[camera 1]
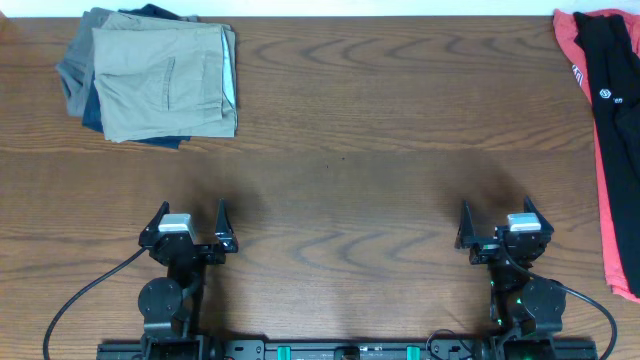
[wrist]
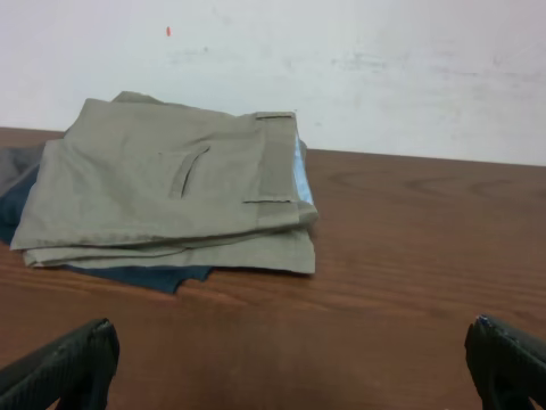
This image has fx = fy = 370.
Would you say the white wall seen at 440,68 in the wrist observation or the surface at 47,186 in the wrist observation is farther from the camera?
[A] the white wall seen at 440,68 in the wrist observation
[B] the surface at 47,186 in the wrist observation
[A] the white wall seen at 440,68 in the wrist observation
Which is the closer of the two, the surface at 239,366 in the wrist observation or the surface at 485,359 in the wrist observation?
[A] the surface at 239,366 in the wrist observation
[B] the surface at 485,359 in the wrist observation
[B] the surface at 485,359 in the wrist observation
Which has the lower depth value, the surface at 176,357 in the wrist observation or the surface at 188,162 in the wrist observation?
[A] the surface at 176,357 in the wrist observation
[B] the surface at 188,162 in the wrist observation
[A] the surface at 176,357 in the wrist observation
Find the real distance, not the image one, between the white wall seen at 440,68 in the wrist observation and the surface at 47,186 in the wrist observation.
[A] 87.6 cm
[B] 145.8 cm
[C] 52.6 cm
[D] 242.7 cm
[C] 52.6 cm
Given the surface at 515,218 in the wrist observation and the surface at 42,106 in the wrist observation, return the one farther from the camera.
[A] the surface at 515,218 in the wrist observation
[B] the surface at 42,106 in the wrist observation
[B] the surface at 42,106 in the wrist observation
